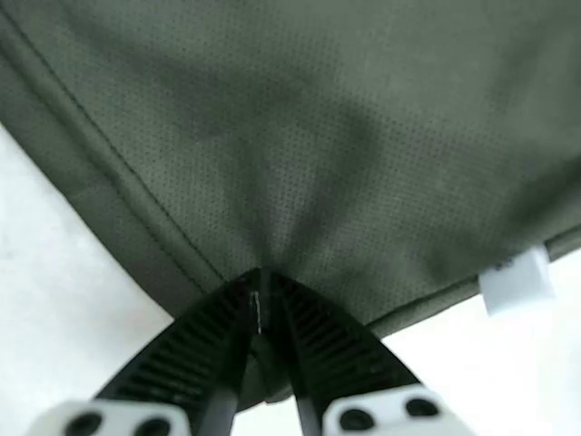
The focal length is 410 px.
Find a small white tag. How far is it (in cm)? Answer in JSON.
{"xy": [516, 281], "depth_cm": 11.7}
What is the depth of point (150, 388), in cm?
8.0
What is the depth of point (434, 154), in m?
0.112
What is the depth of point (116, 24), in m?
0.103
